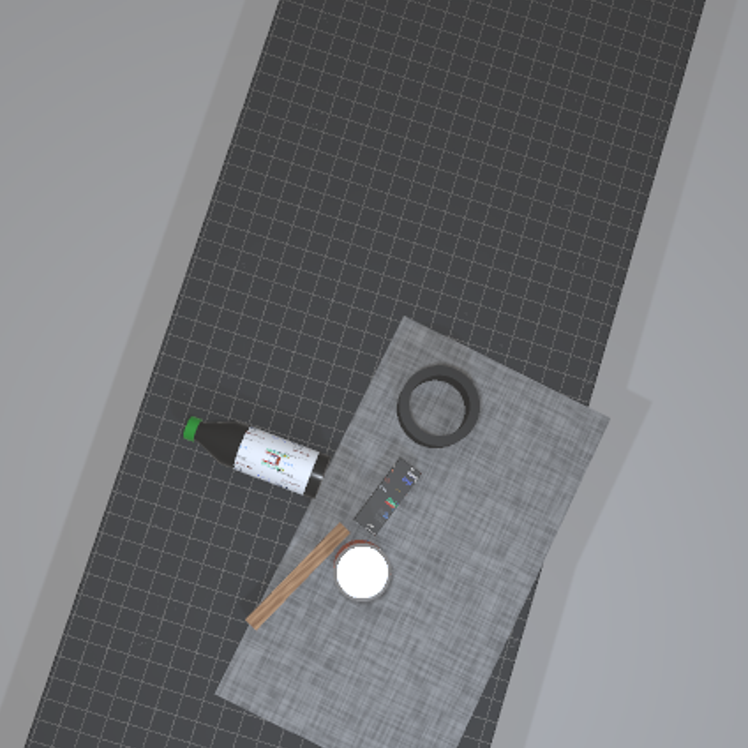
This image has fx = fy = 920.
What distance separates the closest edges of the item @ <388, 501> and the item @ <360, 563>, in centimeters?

1

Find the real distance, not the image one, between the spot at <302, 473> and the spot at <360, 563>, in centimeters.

14

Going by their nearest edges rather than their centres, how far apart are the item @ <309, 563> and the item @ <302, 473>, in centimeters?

4

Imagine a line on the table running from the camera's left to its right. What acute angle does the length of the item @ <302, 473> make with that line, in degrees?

21

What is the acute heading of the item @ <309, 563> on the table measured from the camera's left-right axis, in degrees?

46

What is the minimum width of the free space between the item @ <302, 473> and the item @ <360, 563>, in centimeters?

7

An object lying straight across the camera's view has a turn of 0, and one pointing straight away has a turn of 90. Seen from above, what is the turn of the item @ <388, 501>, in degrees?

53

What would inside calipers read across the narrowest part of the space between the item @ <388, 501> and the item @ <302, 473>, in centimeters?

5

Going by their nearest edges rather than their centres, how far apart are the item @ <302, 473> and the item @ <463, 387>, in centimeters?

10

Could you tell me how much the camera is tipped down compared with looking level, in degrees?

81

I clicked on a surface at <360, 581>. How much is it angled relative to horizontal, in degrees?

0

